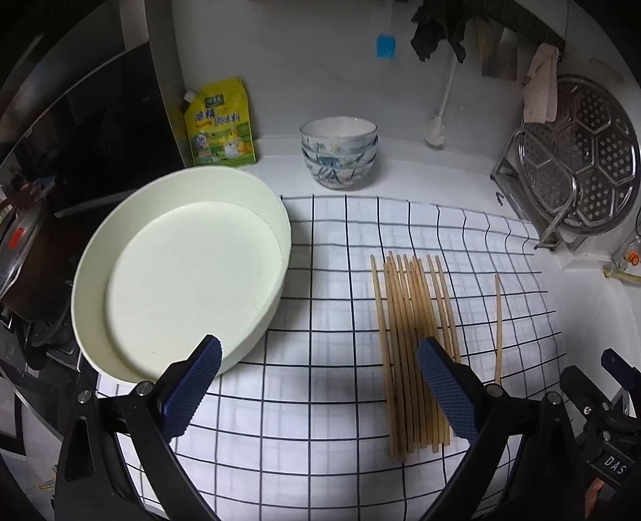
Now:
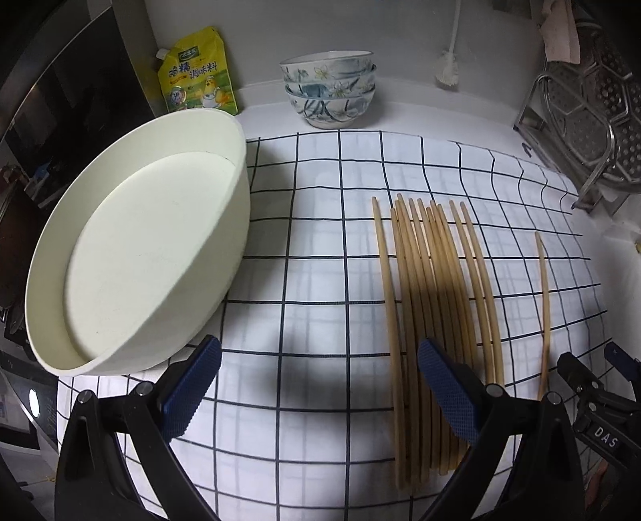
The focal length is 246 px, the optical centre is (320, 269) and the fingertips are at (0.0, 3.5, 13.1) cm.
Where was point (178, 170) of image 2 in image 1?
[214, 218]
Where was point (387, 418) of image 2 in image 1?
[383, 407]
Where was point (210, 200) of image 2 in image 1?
[250, 251]
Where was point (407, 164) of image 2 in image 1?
[397, 225]
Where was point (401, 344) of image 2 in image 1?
[390, 359]
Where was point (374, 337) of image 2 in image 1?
[372, 354]
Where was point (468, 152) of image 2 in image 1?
[445, 213]
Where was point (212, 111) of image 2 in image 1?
[246, 174]
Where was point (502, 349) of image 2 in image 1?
[462, 362]
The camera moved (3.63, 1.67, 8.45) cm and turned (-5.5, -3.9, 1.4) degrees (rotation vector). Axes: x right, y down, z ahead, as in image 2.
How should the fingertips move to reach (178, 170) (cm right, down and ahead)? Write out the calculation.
In image 1: (214, 218)
Lens distortion: too large to triangulate
Depth ≈ 23.5 cm
Right of the camera ≈ -16.6 cm
Down from the camera ≈ -11.5 cm
From the fingertips = (right, down, depth) - fingertips = (-16.6, -11.5, 23.5) - (0.0, 3.5, 13.1) = (-16.6, -15.0, 10.4) cm
Is that point where the fingertips would close? no
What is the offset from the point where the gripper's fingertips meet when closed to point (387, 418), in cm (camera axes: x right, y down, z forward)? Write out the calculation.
In image 1: (383, 407)
Lens distortion: too large to triangulate
Depth ≈ 14.1 cm
Right of the camera ≈ 4.6 cm
Down from the camera ≈ 10.1 cm
From the fingertips = (right, down, depth) - fingertips = (4.6, 10.1, 14.1) - (0.0, 3.5, 13.1) = (4.6, 6.6, 1.0) cm
Is that point where the fingertips would close? no
